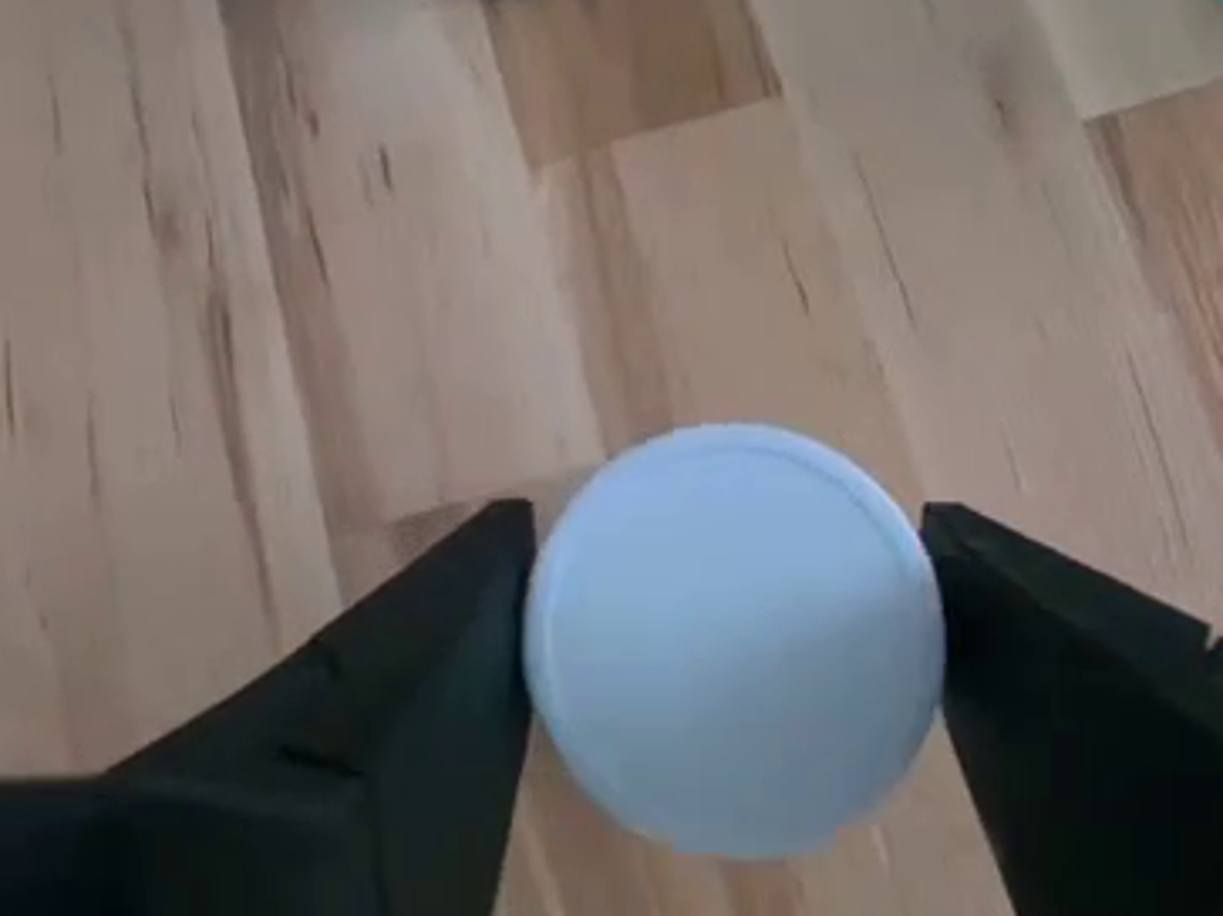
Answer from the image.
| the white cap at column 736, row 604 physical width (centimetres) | 4 |
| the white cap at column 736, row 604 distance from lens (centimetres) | 9 |
